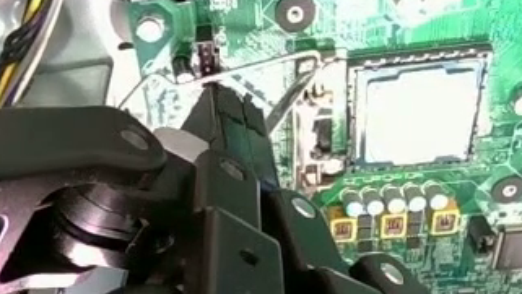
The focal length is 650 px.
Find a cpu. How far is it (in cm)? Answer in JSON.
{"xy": [421, 109], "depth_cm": 20.5}
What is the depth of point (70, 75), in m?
0.214
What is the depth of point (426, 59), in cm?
19.6
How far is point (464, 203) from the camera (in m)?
0.238
